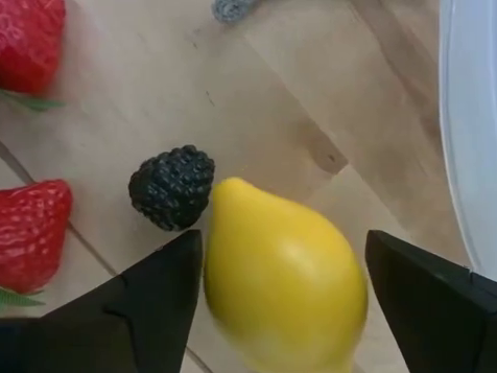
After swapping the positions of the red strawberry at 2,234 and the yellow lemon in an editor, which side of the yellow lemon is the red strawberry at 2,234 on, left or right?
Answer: right
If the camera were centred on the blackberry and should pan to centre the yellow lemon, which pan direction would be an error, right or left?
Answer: left
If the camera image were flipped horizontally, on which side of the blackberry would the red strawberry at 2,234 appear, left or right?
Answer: right
